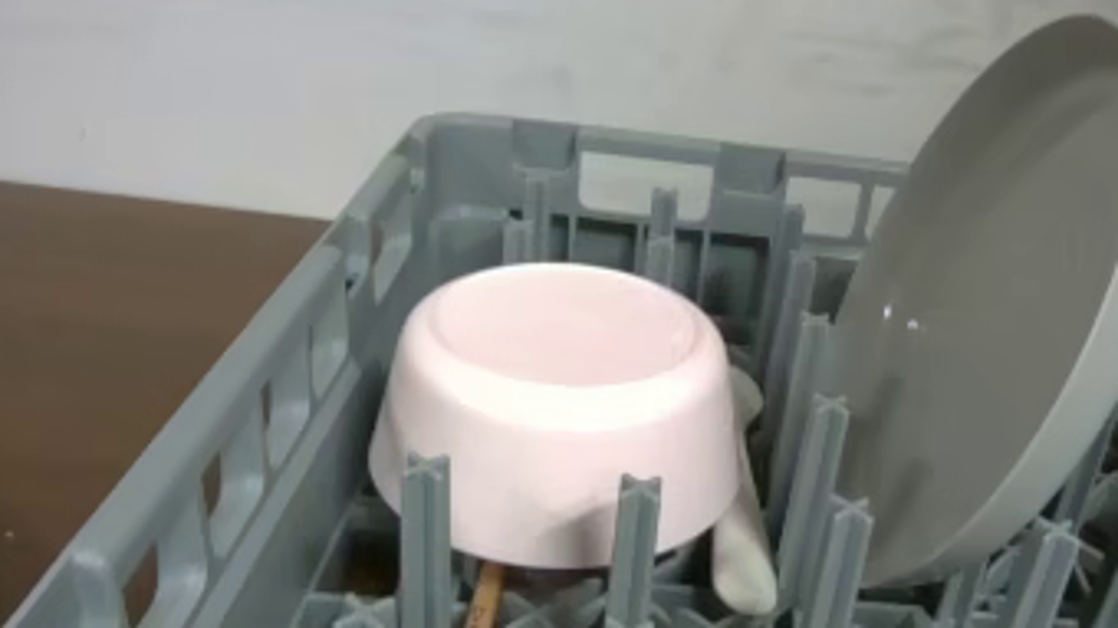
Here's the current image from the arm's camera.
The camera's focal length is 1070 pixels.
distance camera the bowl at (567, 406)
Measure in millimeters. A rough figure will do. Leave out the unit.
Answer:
301
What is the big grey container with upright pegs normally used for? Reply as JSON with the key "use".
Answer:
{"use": "holding dishes for washing or drying"}
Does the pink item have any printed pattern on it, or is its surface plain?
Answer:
Its surface is plain and smooth, with no printed pattern.
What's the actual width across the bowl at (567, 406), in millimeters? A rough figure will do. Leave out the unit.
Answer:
108
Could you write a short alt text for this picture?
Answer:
An upside-down pale pink bowl and a tilted grey plate sit in a grey plastic dish rack beside a white wall.
